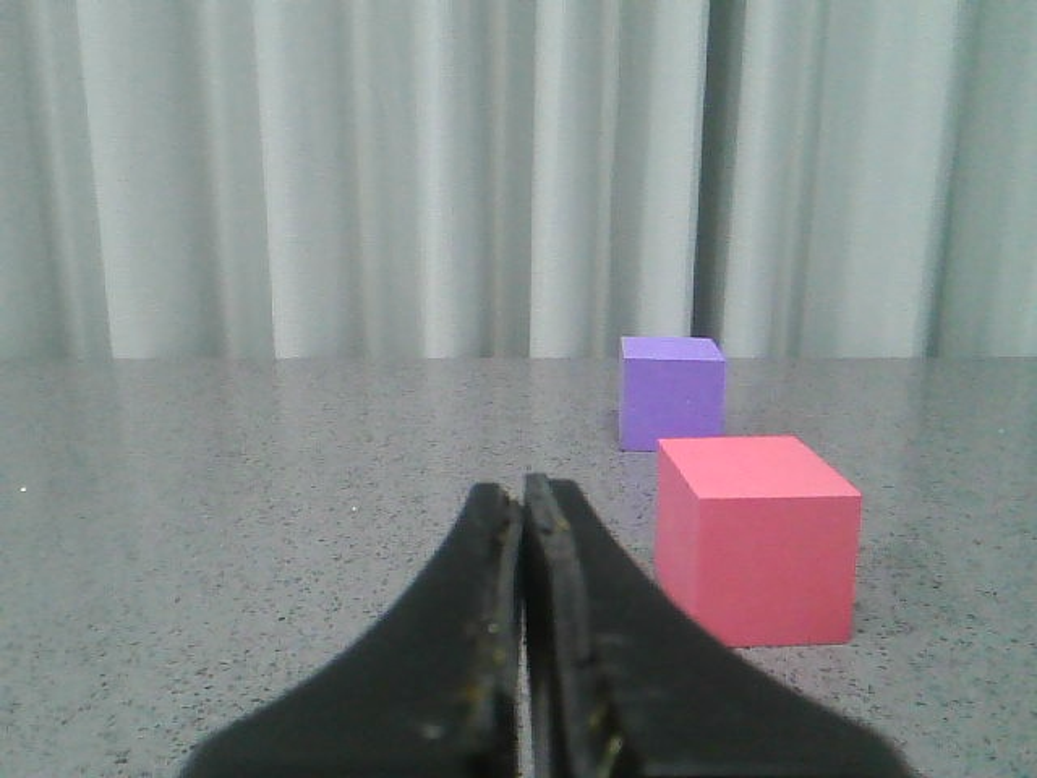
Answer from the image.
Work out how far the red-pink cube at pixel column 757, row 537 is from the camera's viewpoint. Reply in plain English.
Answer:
Approximately 28.8 cm.
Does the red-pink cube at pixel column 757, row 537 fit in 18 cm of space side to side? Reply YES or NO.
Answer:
YES
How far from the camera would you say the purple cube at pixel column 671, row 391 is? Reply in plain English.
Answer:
The camera is 48.1 cm from the purple cube at pixel column 671, row 391.
